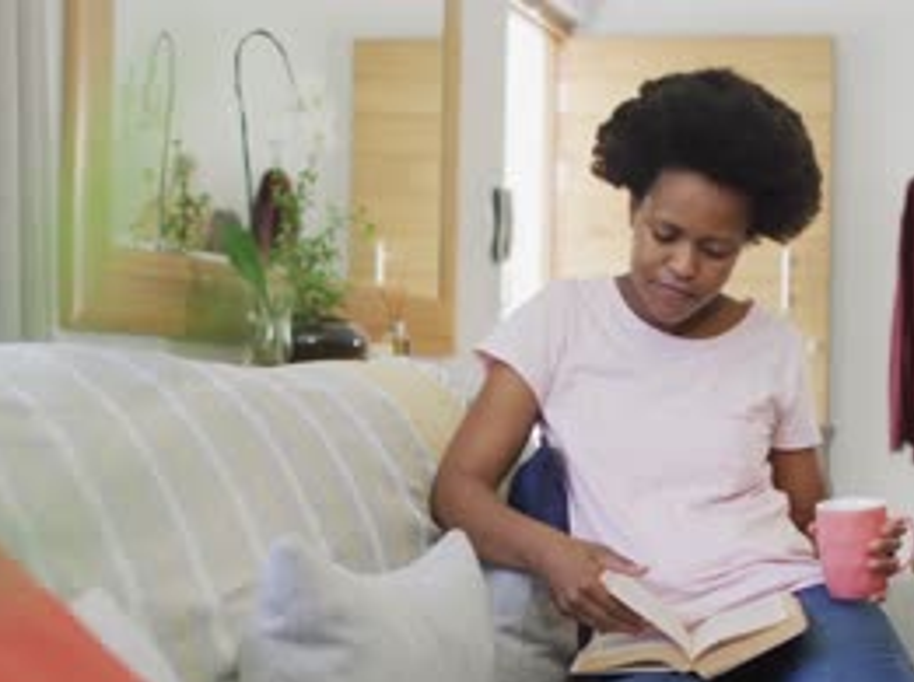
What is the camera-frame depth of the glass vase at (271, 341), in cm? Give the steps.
Edge pixels: (267, 311), (267, 366)
Real span across the view ≈ 8.2 cm
Apparent span = 366 − 311 = 55 px
Focal length ≈ 1860 px
Depth = focal length × real span ÷ apparent span = 1860 × 8.2 ÷ 55 = 277.3 cm
